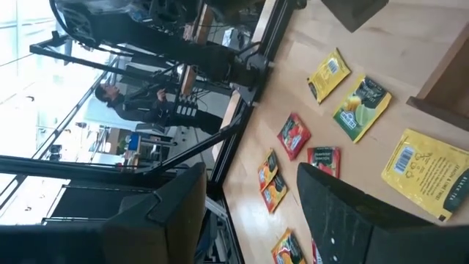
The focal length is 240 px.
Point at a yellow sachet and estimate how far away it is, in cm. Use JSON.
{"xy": [426, 172], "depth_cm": 23.4}
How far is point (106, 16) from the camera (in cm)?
39.8
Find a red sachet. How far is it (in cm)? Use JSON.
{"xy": [294, 136], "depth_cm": 44.8}
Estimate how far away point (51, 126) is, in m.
4.036
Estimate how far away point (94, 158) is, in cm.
441.4
